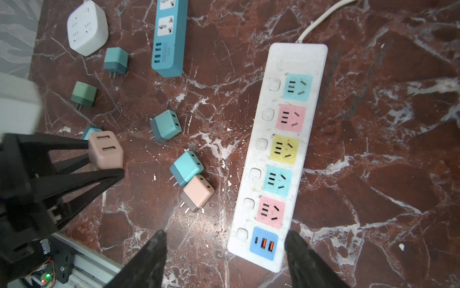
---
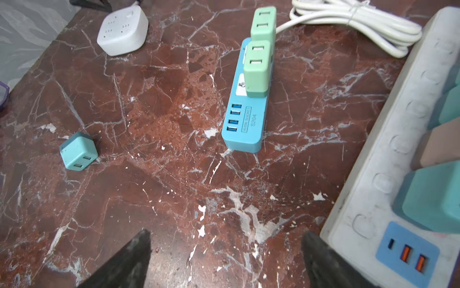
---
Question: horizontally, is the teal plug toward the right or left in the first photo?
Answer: left

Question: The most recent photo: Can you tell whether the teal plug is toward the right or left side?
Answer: left

